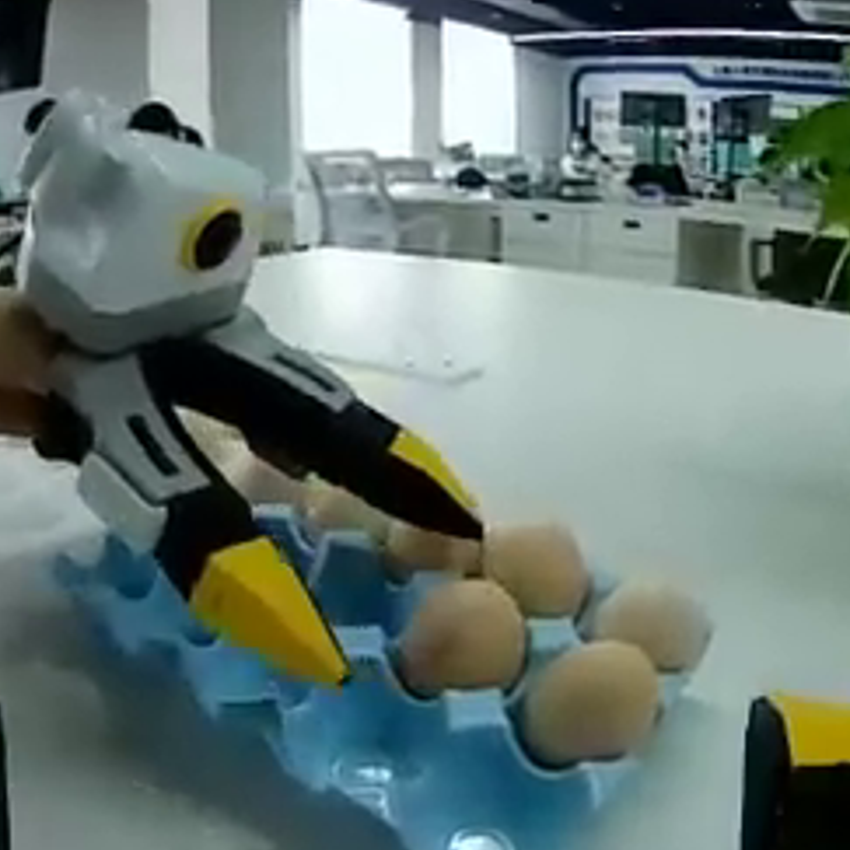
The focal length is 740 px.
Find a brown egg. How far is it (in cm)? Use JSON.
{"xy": [540, 564], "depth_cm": 25.4}
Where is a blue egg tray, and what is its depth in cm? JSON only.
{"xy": [445, 774], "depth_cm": 18.7}
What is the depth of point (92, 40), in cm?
455.2
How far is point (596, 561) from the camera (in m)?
0.343
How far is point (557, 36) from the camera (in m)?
5.413
